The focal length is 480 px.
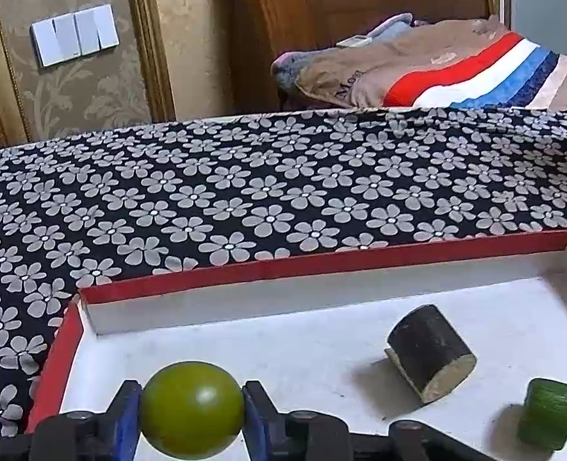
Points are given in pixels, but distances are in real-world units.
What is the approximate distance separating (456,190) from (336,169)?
111mm

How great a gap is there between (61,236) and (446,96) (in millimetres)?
915

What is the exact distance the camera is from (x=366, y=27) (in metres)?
1.39

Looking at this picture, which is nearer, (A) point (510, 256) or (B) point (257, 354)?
(B) point (257, 354)

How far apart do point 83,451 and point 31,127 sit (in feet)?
2.90

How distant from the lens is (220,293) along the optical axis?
0.832 ft

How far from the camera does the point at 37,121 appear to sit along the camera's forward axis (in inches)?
32.26

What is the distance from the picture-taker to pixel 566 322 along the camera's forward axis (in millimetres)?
259

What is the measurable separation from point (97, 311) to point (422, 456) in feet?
0.67

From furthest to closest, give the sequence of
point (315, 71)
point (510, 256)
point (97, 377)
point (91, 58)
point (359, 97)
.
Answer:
point (315, 71), point (359, 97), point (91, 58), point (510, 256), point (97, 377)

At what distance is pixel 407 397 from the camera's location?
221 mm

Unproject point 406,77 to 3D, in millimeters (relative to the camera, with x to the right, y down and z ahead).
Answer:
(282, -338, 1009)

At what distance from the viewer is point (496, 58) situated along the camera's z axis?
139.5 centimetres

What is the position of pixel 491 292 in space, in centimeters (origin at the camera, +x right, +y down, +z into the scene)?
(13.2, 3.5, 28.0)

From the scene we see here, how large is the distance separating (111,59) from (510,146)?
0.77m

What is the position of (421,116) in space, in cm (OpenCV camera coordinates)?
(16.6, -13.5, 54.3)

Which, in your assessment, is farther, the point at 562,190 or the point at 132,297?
the point at 562,190

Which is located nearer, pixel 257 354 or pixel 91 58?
pixel 257 354

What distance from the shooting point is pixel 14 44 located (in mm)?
731

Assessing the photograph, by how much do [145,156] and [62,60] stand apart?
502mm

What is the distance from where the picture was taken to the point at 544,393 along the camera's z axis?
0.611 ft

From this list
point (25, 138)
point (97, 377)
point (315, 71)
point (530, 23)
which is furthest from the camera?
point (530, 23)

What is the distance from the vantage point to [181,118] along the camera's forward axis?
112.8cm
